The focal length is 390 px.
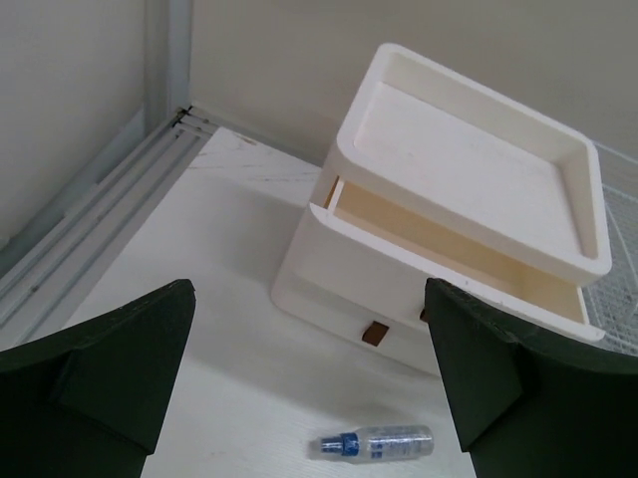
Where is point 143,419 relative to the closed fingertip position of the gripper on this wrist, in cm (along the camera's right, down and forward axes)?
(-4.5, 3.3, -4.1)

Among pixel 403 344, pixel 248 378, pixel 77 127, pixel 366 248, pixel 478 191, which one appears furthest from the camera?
pixel 77 127

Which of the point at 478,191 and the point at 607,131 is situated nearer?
the point at 478,191

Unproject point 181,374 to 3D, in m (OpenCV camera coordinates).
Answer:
(-0.151, 0.141, 0.418)

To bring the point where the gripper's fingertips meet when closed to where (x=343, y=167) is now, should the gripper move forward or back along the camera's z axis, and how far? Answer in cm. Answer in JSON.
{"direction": "forward", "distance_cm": 17.5}

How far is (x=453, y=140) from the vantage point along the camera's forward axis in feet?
1.343

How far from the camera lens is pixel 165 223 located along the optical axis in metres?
0.530

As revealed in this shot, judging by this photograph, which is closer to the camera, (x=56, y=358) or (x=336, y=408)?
(x=56, y=358)

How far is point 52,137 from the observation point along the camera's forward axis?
1.699 feet

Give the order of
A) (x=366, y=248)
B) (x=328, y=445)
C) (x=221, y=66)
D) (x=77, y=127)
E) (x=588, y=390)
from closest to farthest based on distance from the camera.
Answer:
(x=588, y=390) < (x=366, y=248) < (x=328, y=445) < (x=77, y=127) < (x=221, y=66)

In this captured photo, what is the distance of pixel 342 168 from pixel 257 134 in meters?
0.431

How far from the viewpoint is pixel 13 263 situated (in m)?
0.481

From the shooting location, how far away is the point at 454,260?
369mm

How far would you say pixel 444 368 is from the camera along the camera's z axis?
128 mm

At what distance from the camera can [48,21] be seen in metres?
0.435

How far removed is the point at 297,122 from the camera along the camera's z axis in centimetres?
68.5

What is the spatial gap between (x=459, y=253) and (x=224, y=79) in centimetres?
50.9

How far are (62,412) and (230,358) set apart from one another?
38.6 centimetres

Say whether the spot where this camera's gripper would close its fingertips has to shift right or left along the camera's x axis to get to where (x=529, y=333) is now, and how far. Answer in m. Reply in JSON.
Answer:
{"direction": "right", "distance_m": 0.053}

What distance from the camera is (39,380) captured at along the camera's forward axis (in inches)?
2.75

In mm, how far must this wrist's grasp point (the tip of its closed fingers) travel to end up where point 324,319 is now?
346

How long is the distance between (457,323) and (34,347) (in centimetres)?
10.7

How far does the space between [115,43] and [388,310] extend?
0.562 meters

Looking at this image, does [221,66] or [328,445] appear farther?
[221,66]

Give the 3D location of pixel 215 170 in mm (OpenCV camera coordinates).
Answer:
(-168, -117, 618)

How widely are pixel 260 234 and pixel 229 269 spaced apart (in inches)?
3.06

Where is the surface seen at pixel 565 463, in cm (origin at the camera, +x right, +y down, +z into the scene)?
(4.3, 3.9, 6.9)
